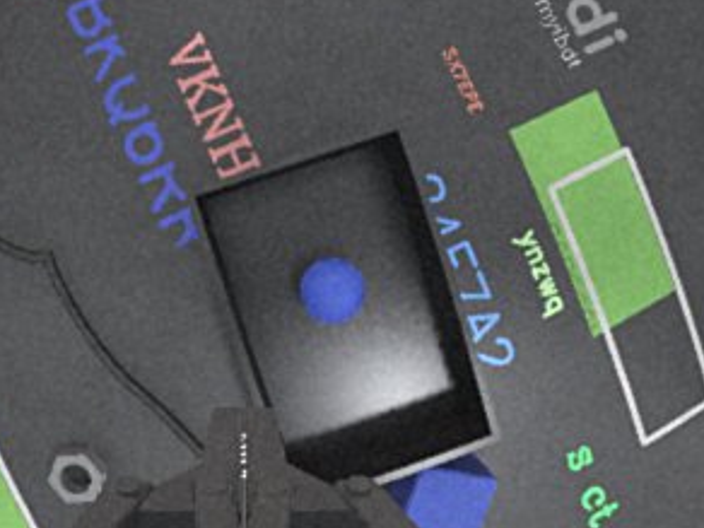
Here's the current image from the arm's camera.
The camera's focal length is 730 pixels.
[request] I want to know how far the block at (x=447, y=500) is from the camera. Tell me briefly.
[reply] Looks like 33.2 cm.
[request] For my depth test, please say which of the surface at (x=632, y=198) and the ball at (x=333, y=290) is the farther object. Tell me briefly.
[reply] Farther: the surface at (x=632, y=198)
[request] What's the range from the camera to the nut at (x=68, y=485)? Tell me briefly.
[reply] I'd estimate 34.2 cm.
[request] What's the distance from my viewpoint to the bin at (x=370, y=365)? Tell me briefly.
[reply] It's about 36.1 cm away.
